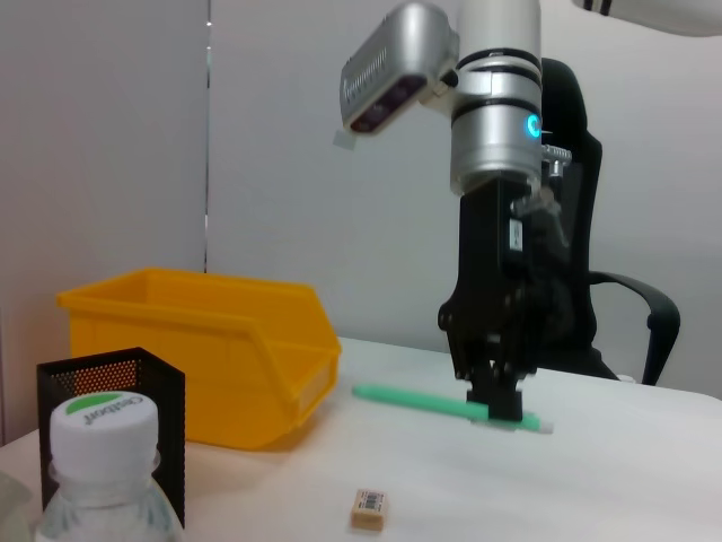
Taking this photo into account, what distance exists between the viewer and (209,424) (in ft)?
1.900

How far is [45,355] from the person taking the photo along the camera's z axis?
0.654 m

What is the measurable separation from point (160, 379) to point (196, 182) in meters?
0.505

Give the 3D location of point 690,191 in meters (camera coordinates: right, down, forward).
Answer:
(1.102, -0.269, 2.264)

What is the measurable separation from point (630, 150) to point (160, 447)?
7.097 ft

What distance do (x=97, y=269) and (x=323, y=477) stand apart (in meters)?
0.343

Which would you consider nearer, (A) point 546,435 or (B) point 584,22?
(A) point 546,435

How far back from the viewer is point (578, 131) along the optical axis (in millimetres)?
1855

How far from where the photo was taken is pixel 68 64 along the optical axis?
2.119ft

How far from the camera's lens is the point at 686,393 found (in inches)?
30.21

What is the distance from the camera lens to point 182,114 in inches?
34.27

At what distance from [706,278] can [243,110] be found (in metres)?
1.940

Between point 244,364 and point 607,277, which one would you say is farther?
point 607,277

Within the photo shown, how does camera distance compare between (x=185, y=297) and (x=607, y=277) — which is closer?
(x=185, y=297)

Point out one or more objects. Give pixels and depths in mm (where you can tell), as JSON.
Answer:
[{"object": "pen", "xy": [411, 396]}, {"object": "beige eraser", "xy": [370, 507], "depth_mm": 479}, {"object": "office chair", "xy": [583, 248], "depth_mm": 1848}]

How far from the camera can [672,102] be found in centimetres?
220.6

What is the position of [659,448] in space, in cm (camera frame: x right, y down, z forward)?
(27.7, 15.8, 62.7)

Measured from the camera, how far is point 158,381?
1.550 feet
